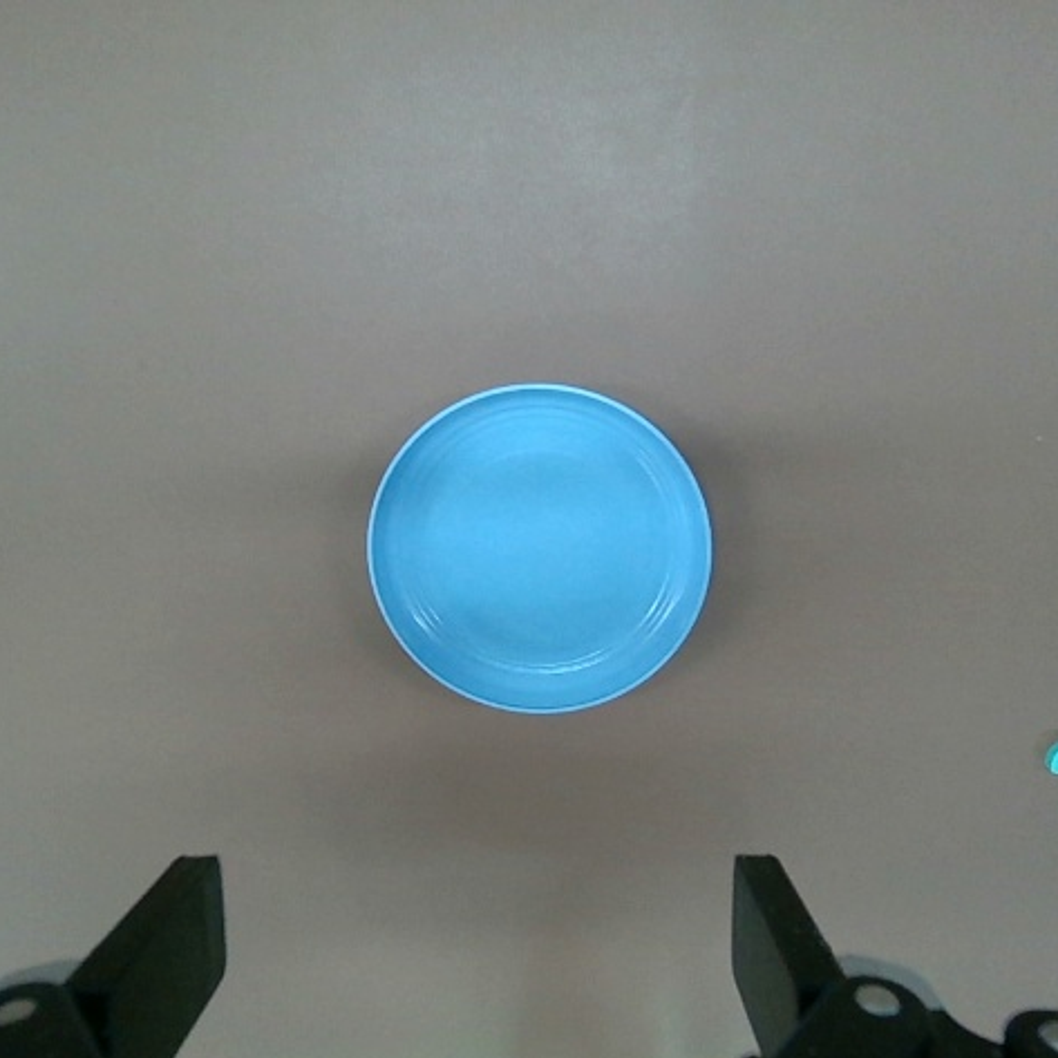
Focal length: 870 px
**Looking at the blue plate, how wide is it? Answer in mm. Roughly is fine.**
about 197mm

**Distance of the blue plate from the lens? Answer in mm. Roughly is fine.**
about 516mm

